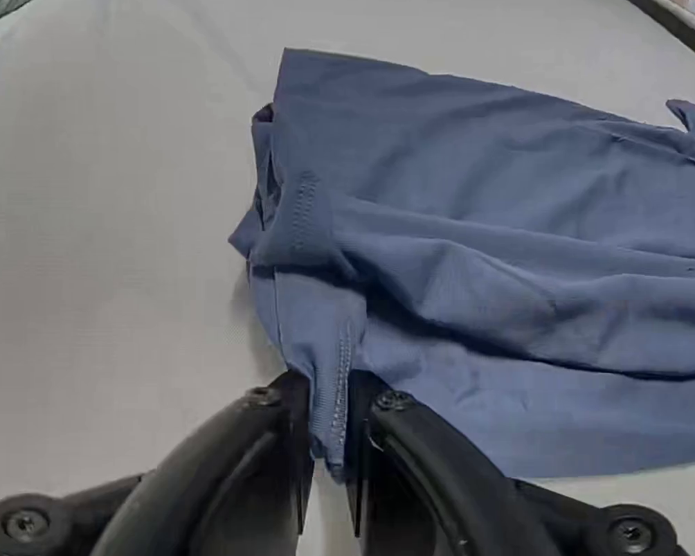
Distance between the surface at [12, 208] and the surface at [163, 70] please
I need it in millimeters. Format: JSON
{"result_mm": 156}
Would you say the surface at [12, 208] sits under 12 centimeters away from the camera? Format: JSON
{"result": false}
